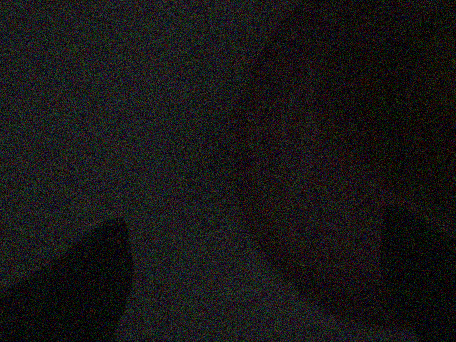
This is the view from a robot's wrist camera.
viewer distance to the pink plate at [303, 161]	233 millimetres.
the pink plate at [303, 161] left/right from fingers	35 millimetres right.
